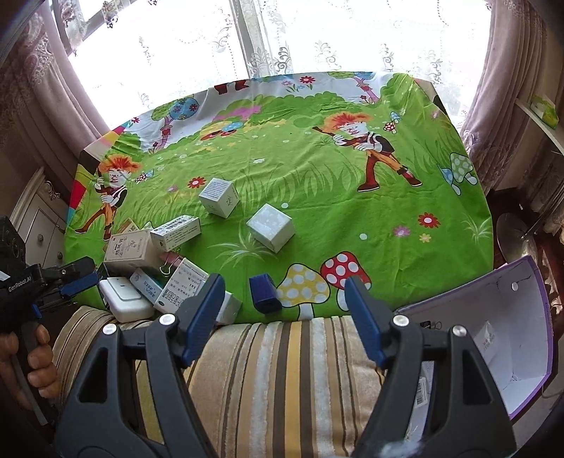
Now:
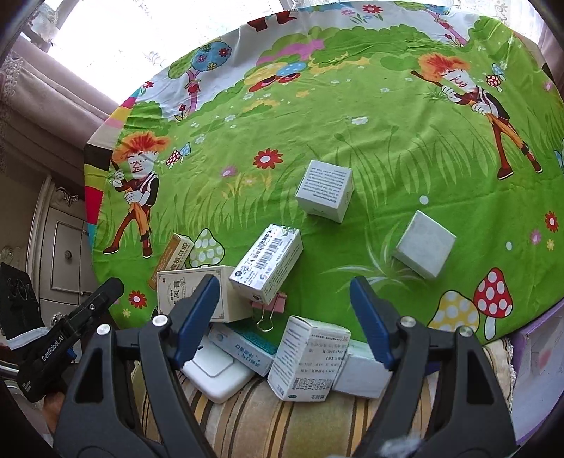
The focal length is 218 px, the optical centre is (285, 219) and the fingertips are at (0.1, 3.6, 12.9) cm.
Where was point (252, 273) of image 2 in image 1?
[163, 230]
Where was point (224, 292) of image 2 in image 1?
[145, 241]
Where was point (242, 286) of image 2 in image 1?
[155, 235]
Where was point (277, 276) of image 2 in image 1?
[176, 235]
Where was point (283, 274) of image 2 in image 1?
[182, 238]
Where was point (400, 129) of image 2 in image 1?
[284, 164]
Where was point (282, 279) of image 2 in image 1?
[180, 241]
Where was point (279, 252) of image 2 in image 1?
[181, 224]
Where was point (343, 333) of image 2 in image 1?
[205, 274]
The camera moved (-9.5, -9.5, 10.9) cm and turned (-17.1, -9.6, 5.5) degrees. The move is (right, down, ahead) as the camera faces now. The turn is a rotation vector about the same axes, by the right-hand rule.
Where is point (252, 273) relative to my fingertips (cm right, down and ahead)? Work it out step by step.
Match in image 1: (163, 230)
Lens distortion: significant, but it mostly cancels in the depth
With the camera's turn undone = (163, 230) rotated by (17.1, 9.6, -5.5) degrees = (204, 175)
Parallax in y = 175 - 273 = -98 px
Pixels from centre = 175 - 219 = -44 px
Depth = (focal length * move down - pixels from centre * move ahead) / parallax = (218 * (-9.5) - (-44) * 10.9) / (-98) = (-2071 - (-479.6)) / (-98) = -1591.4 / (-98) = 16.2 cm
Right of the camera: about -2.5 cm
Down from the camera: about 4.2 cm
Offset = (right, down, depth) - fingertips = (-2.5, 4.2, 16.2) - (0.1, 3.6, 12.9) = (-2.6, 0.6, 3.3) cm
If I closed now, would that point be between the fingertips? no
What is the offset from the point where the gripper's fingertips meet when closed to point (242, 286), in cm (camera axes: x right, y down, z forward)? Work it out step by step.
Match in image 1: (155, 235)
Lens distortion: significant, but it mostly cancels in the depth
With the camera's turn undone = (155, 235) rotated by (17.1, 9.6, -5.5) degrees = (198, 180)
Parallax in y = 180 - 286 = -106 px
Pixels from centre = 180 - 219 = -39 px
Depth = (focal length * move down - pixels from centre * move ahead) / parallax = (218 * (-9.5) - (-39) * 10.9) / (-106) = (-2071 - (-425.1)) / (-106) = -1645.9 / (-106) = 15.5 cm
Right of the camera: about -3.2 cm
Down from the camera: about 5.1 cm
Offset = (right, down, depth) - fingertips = (-3.2, 5.1, 15.5) - (0.1, 3.6, 12.9) = (-3.3, 1.5, 2.6) cm
If I closed now, would that point be between the fingertips? no
